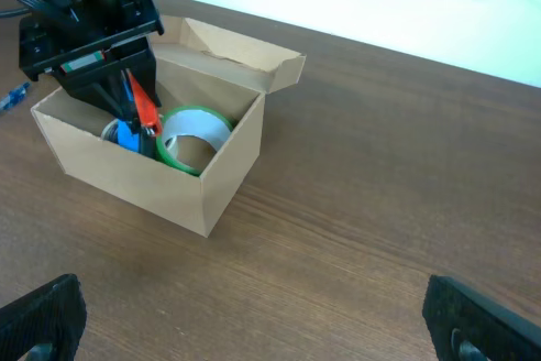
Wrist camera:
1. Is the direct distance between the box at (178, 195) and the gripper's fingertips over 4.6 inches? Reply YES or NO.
YES
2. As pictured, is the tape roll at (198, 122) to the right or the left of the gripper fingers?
left
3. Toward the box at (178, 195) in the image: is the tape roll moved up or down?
down
